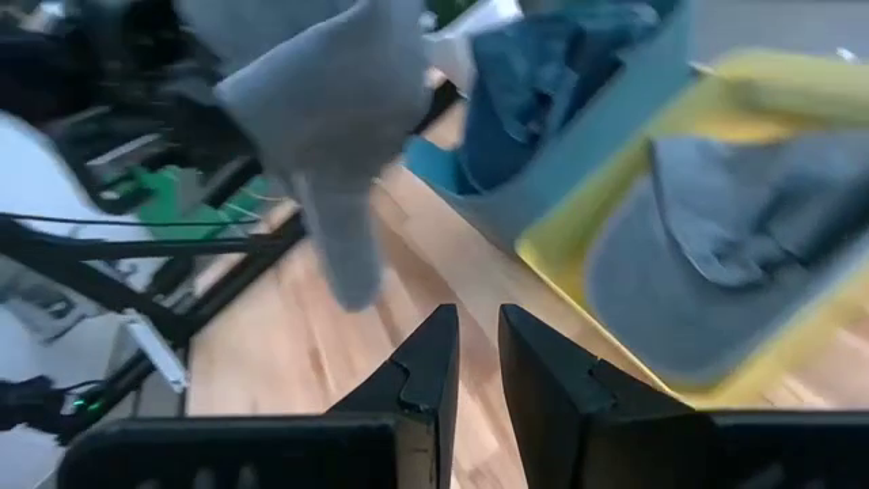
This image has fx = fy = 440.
For the fingertips to meet the yellow tray located at (770,94), what sideways, vertical and forward/back shift is required?
a: left by 26.3 centimeters; down by 4.7 centimeters; forward by 29.1 centimeters b: right by 26.3 centimeters; down by 4.7 centimeters; forward by 29.1 centimeters c: left by 26.3 centimeters; up by 4.7 centimeters; forward by 29.1 centimeters d: right by 26.3 centimeters; up by 4.7 centimeters; forward by 29.1 centimeters
Answer: d: right by 26.3 centimeters; up by 4.7 centimeters; forward by 29.1 centimeters
